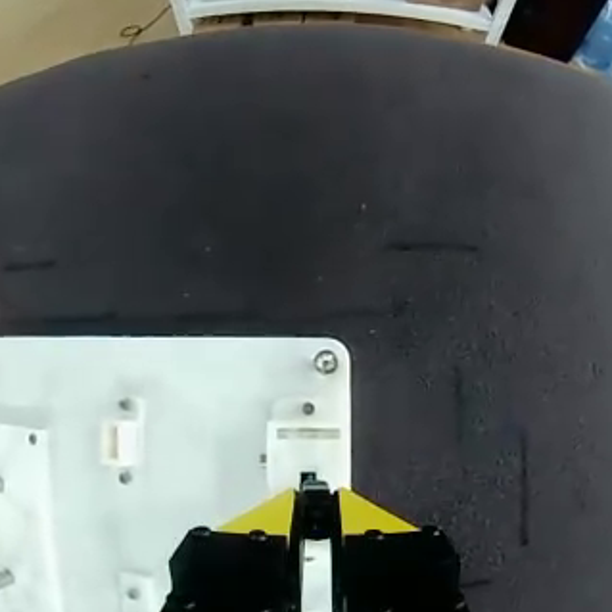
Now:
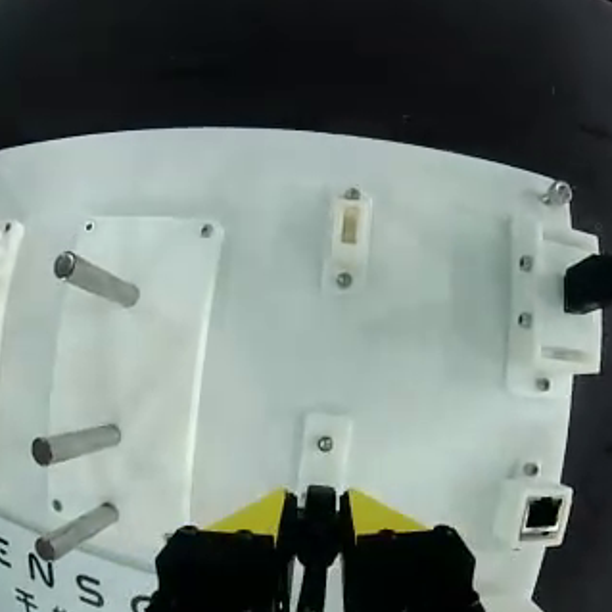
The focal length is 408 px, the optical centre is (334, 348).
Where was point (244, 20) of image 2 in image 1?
[67, 198]
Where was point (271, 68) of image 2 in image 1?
[82, 257]
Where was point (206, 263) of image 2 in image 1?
[39, 462]
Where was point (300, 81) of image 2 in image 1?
[102, 271]
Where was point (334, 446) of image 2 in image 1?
[140, 595]
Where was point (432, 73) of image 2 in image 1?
[219, 233]
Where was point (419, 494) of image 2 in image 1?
out of view
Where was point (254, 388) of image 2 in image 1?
[86, 552]
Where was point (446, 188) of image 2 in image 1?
[210, 379]
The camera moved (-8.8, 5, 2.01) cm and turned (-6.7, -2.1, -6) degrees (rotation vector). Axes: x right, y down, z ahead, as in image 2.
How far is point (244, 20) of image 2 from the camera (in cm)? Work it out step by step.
In image 1: (67, 198)
Lens distortion: too large to triangulate
Depth by eye ≈ 15.7 cm
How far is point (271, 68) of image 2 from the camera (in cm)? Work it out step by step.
In image 1: (82, 257)
Lens distortion: too large to triangulate
Depth by eye ≈ 15.5 cm
